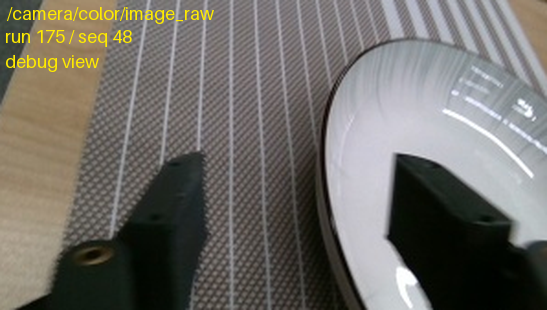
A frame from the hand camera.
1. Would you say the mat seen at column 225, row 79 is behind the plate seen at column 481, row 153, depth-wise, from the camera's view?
Nope.
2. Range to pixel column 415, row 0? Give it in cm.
27.9 centimeters.
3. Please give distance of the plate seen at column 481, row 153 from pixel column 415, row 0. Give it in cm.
12.6 centimeters.
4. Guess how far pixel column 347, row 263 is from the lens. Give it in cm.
9.9 centimeters.
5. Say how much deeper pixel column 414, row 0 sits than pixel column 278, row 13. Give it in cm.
7.2 centimeters.
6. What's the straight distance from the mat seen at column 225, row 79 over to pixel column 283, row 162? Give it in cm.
4.4 centimeters.
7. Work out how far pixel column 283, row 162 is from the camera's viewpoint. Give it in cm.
15.9 centimeters.
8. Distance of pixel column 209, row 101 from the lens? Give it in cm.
15.9 centimeters.
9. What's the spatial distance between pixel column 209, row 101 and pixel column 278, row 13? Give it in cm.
7.5 centimeters.
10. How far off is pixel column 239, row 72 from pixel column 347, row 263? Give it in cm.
10.3 centimeters.
